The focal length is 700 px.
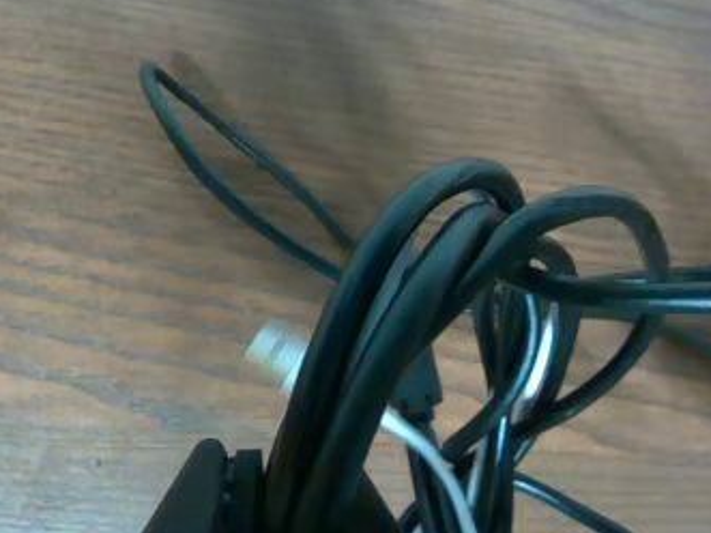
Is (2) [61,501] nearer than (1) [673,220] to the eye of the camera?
Yes

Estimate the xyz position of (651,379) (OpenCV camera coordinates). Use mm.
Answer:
(124, 47, 312)

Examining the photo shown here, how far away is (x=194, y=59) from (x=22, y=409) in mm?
153

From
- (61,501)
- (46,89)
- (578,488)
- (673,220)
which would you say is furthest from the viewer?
(673,220)

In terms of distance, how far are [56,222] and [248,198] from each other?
7.4 cm

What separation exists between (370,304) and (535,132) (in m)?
0.261

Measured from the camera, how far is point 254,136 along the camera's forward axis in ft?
0.928

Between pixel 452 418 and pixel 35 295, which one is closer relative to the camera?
pixel 35 295

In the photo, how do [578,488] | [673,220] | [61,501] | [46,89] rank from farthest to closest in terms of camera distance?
[673,220]
[578,488]
[46,89]
[61,501]

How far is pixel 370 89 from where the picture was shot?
11.88 inches

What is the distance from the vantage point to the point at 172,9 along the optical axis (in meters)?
0.283

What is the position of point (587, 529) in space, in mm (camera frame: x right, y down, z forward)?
(90, 103, 290)

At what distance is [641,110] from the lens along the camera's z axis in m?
0.339

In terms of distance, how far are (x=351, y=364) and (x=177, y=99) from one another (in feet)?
0.743

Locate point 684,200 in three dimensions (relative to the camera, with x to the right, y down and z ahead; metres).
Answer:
(0.148, -0.030, 0.335)

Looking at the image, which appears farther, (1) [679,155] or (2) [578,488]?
(1) [679,155]

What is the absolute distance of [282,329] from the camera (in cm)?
27.1

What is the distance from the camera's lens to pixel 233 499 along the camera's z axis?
0.260 ft

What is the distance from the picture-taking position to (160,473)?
248mm

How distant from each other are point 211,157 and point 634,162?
193mm

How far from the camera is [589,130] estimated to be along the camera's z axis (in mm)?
329

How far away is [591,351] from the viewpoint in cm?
30.6

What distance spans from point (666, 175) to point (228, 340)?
8.46 inches
